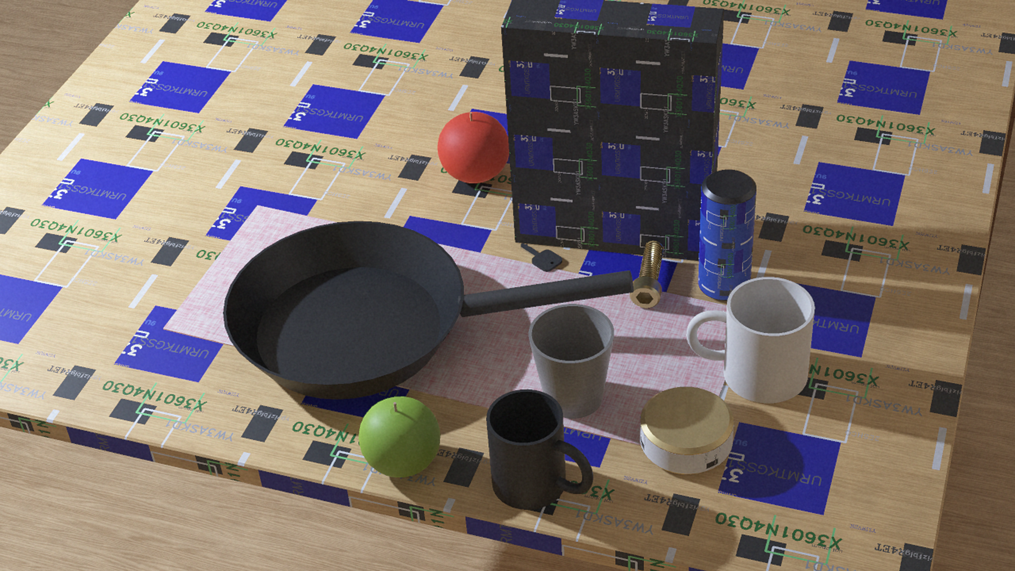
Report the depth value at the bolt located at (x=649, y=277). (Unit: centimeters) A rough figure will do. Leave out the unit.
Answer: 162
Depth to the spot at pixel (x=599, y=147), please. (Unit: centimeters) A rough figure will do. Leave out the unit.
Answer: 161
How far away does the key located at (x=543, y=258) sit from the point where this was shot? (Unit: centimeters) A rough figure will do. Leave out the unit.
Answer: 169
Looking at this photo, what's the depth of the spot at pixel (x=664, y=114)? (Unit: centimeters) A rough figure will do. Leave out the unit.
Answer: 157
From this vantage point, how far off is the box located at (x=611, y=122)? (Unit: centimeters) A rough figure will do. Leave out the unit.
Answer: 159
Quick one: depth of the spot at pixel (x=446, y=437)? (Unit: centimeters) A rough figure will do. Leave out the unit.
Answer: 152
